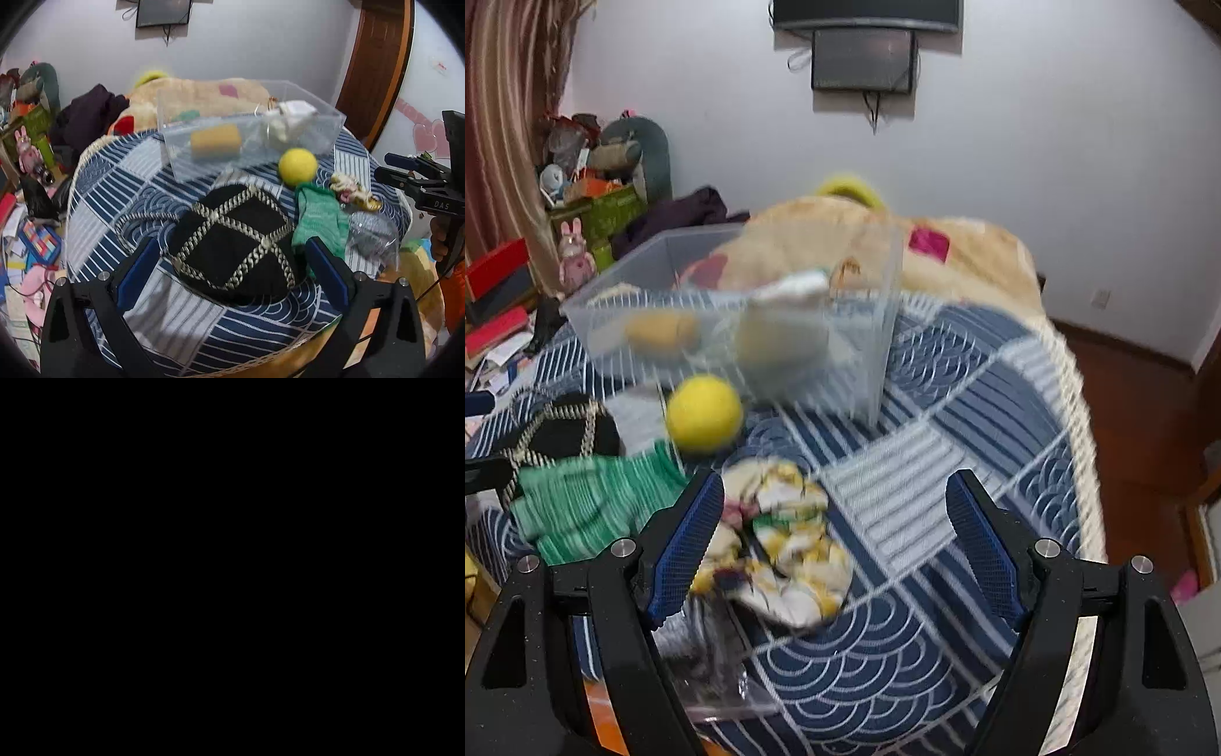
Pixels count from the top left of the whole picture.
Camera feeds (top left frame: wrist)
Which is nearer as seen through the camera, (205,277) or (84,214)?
(205,277)

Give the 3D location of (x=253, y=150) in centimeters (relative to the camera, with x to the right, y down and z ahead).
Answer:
(2.5, -4.5, 21.1)

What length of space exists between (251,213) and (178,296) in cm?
9.6

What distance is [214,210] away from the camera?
147mm

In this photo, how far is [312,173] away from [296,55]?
6.185 ft

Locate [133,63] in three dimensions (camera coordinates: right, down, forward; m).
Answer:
(-0.792, -0.992, 1.002)

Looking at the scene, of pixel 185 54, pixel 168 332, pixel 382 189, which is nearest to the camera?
pixel 168 332

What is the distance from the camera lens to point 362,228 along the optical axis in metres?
0.148

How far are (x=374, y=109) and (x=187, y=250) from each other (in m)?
2.255

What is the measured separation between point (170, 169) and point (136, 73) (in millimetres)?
1426

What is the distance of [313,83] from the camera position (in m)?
1.702

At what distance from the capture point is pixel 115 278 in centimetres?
6.1

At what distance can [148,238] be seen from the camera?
0.098m

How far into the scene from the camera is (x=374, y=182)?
23.7 centimetres

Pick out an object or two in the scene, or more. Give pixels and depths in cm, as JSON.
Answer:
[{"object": "quilt", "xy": [110, 186], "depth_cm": 19.9}, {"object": "bin", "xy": [249, 131], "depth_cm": 18.6}, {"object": "ball", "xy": [297, 166], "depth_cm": 19.8}, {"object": "black pouch", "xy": [235, 247], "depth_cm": 12.0}]

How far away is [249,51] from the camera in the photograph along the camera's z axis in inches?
49.77

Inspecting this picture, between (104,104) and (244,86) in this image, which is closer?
(244,86)

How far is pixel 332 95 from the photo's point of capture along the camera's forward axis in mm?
1912
